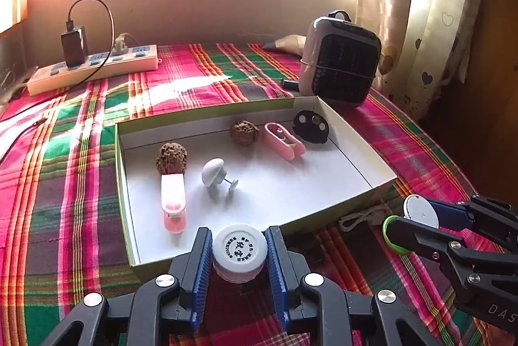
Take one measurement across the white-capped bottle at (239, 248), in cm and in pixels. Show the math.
Physical size ≈ 3.0 cm
Endpoints: (239, 222), (239, 284)
Size in the image = 284 - 222 = 62 px
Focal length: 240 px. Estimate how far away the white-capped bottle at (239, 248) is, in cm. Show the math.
Depth = focal length * physical size / size in the image = 240 * 3.0 / 62 = 11.6 cm
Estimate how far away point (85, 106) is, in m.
0.285
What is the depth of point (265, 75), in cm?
40.1
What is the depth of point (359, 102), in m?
0.333
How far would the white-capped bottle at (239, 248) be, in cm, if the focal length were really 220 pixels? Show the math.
Depth = focal length * physical size / size in the image = 220 * 3.0 / 62 = 10.6 cm
